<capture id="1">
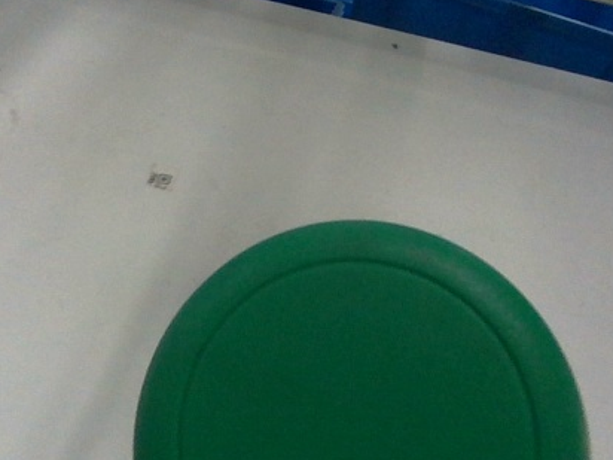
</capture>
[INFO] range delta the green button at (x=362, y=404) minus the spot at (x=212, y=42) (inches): -16.3
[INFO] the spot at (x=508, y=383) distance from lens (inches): 2.5
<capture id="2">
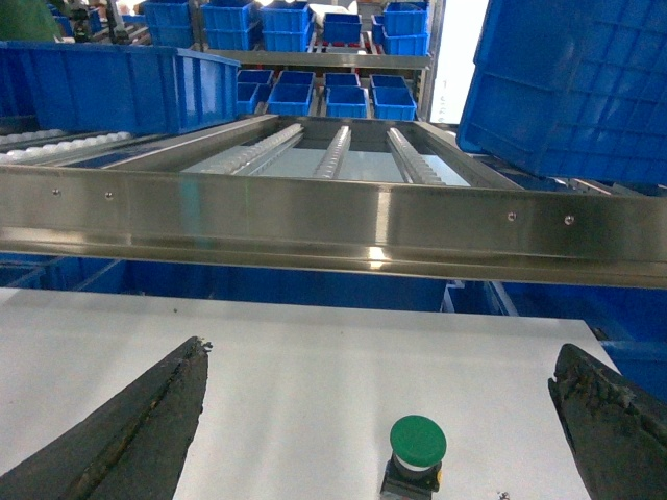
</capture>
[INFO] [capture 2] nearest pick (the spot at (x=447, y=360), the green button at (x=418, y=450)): green button at (x=418, y=450)
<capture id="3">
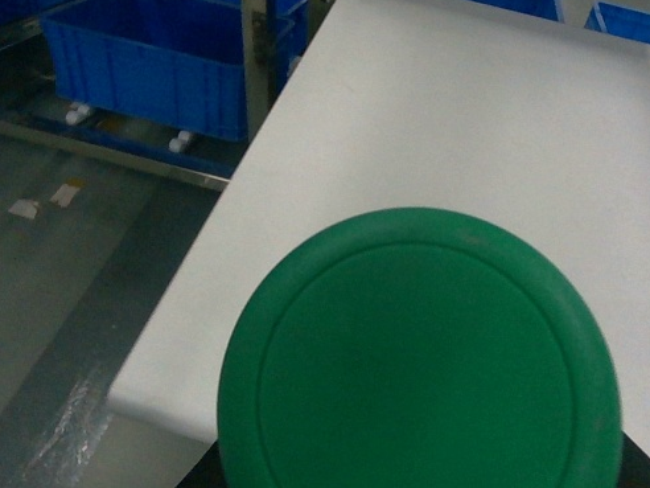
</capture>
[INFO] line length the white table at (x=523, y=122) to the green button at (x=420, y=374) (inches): 16.8
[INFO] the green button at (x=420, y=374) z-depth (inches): 2.5
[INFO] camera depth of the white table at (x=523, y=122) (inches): 17.3
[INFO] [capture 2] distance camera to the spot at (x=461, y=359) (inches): 17.8
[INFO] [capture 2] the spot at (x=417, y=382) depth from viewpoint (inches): 16.6
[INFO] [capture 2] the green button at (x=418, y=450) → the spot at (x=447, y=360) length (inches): 7.5
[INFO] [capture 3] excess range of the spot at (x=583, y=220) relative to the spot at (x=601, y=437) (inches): 12.3
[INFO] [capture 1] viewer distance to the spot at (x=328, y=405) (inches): 2.5
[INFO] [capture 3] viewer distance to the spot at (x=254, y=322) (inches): 2.7
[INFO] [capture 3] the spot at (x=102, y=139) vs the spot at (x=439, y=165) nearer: spot at (x=439, y=165)
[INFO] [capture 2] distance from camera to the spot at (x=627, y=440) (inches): 3.0
